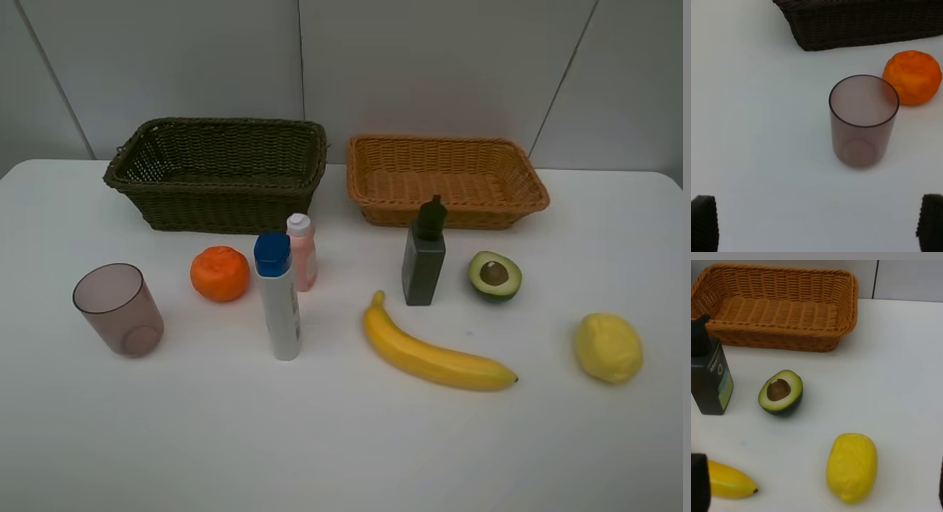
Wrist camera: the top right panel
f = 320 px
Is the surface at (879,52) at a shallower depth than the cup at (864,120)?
No.
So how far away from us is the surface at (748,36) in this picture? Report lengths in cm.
54.2 cm.
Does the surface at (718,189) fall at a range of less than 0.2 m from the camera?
No.
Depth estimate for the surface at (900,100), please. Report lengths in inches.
17.4 in.
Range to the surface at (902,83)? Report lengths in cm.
42.1 cm.
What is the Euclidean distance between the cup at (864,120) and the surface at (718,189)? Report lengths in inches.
7.8 in.
